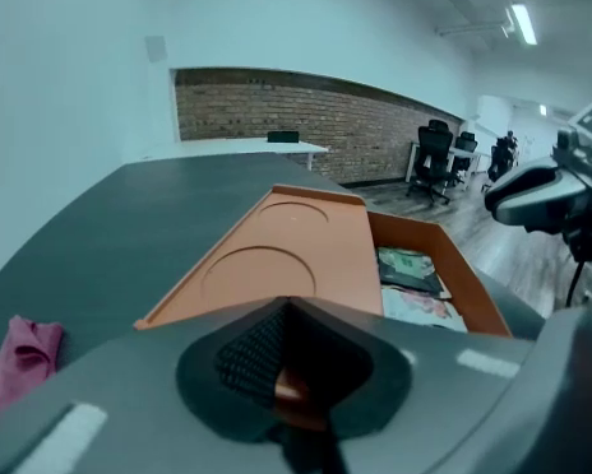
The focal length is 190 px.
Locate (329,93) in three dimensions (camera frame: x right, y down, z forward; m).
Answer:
(0.365, -1.442, 1.627)

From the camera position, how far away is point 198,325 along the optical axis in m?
0.071

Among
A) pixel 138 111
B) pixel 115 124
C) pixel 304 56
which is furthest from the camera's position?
pixel 304 56

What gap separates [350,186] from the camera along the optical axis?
239.9cm

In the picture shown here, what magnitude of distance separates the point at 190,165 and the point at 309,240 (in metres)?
0.688

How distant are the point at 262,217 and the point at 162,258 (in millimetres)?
156

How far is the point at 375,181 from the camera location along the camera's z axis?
2553mm

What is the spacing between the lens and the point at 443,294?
0.190m

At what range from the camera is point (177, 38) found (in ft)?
2.669

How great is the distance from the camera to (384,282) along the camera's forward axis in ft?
0.677

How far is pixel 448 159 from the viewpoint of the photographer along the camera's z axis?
6.420ft

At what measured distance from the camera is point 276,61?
3.955 ft

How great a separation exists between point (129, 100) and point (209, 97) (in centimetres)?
79.5

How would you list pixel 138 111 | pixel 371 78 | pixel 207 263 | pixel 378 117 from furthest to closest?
pixel 378 117 > pixel 371 78 > pixel 138 111 > pixel 207 263

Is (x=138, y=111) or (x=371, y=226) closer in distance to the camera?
(x=371, y=226)

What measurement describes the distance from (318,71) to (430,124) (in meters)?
1.431

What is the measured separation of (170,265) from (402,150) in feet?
10.188

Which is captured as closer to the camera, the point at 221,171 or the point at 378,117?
the point at 221,171

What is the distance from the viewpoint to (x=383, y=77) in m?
1.627

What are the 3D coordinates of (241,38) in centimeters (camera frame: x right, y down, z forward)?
(-41.4, -152.3, 99.6)

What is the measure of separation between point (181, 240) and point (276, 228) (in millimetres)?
176

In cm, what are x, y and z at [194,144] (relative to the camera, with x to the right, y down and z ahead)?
(-66.0, -58.3, 106.6)
